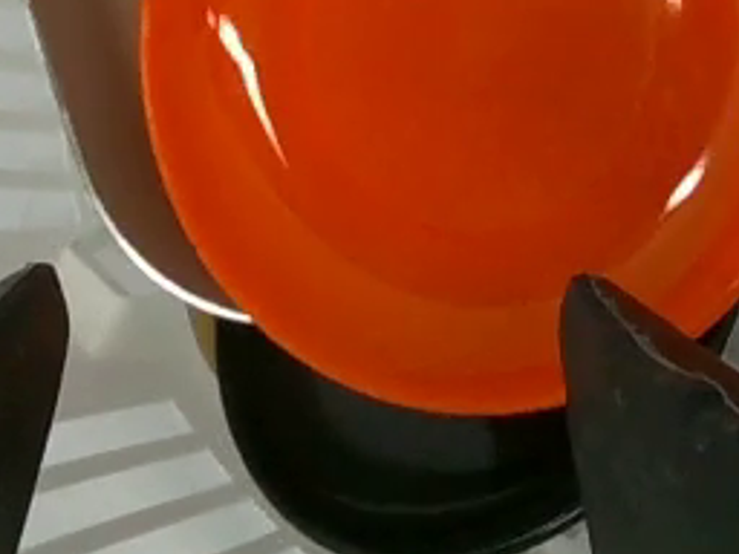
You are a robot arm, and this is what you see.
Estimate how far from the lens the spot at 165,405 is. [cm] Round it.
35 cm or so.
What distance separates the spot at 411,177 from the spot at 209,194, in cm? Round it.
It comes to 5 cm.
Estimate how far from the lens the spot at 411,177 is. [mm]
It's 246 mm away.
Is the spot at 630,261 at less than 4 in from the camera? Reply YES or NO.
NO
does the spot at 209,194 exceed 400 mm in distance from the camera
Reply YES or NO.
NO
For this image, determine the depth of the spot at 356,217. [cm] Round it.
The depth is 25 cm.
